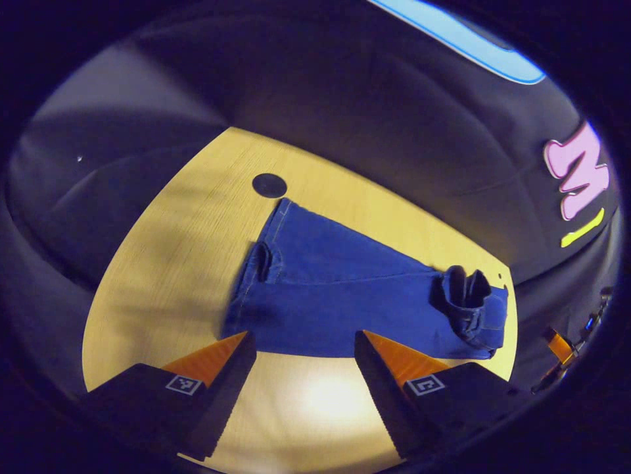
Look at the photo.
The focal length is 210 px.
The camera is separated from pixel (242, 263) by 0.221 meters.
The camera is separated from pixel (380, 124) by 0.244 meters.
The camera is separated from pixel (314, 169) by 0.341 meters.
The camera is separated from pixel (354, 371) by 0.200 meters.
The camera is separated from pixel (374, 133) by 0.267 meters.
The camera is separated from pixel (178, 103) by 0.207 meters.
